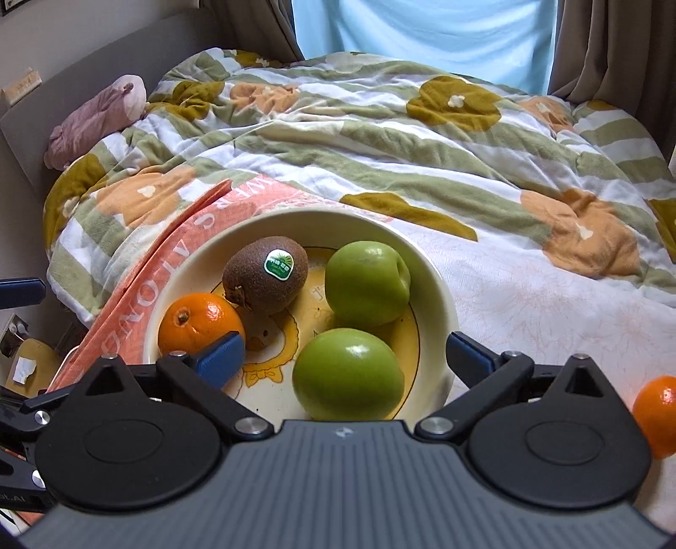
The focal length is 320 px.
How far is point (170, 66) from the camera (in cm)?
96.1
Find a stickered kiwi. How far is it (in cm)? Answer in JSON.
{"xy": [266, 281], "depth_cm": 18.8}
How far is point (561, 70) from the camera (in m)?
0.761
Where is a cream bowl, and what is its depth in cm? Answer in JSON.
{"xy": [438, 296], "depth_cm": 18.3}
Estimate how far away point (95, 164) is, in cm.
64.5
